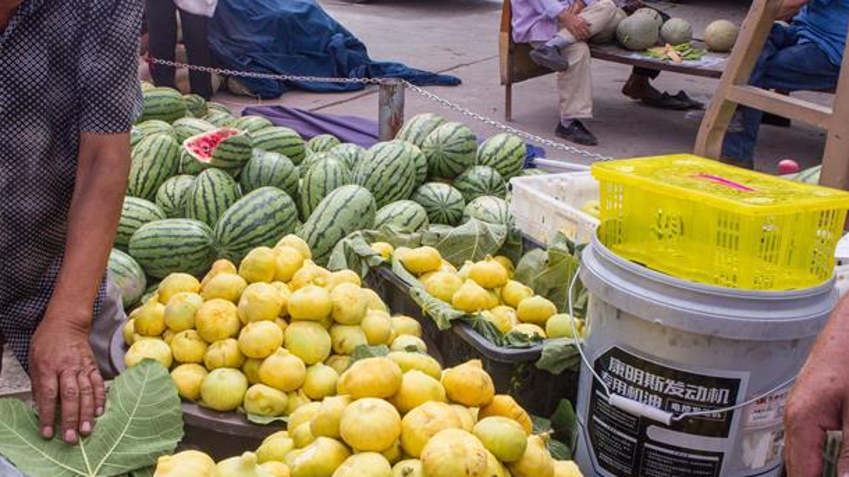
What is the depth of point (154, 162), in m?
4.840
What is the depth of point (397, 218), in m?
4.184
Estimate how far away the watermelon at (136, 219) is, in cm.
443.0
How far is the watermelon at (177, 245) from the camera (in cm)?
418.0
